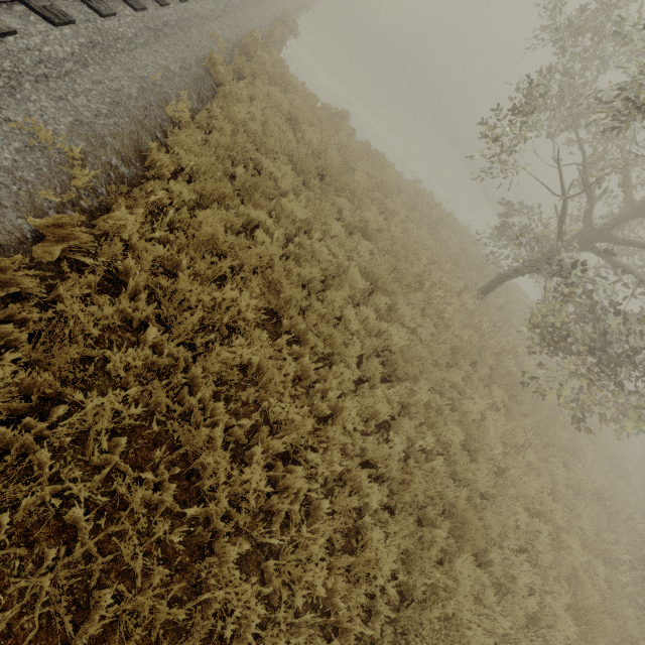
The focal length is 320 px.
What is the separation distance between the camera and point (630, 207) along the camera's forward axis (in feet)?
31.1

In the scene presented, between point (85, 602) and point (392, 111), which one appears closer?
point (85, 602)

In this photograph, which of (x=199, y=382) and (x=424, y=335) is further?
(x=424, y=335)

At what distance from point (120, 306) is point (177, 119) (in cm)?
465

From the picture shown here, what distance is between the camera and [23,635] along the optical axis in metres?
2.29

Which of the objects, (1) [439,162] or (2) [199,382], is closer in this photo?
(2) [199,382]

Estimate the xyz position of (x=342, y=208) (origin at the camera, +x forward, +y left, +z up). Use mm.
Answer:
(9188, -560, 3259)

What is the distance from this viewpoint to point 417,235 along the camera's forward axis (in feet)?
40.5

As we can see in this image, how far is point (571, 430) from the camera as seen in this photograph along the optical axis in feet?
36.5

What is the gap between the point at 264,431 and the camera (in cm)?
390

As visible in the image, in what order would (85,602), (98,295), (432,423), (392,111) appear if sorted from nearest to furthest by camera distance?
1. (85,602)
2. (98,295)
3. (432,423)
4. (392,111)

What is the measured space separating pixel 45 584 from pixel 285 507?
209 cm

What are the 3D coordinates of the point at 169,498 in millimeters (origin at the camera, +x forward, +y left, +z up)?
(3000, 1420, -1636)

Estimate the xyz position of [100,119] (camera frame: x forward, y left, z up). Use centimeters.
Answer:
(470, 324, 296)

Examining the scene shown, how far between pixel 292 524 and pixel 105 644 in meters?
1.73

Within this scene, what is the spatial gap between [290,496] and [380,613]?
5.83 ft

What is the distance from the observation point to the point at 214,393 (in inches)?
163

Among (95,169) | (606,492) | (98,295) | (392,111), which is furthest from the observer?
(392,111)

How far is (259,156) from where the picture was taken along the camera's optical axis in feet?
25.5

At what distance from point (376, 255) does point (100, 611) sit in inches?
327

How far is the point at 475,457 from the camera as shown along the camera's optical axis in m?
6.80
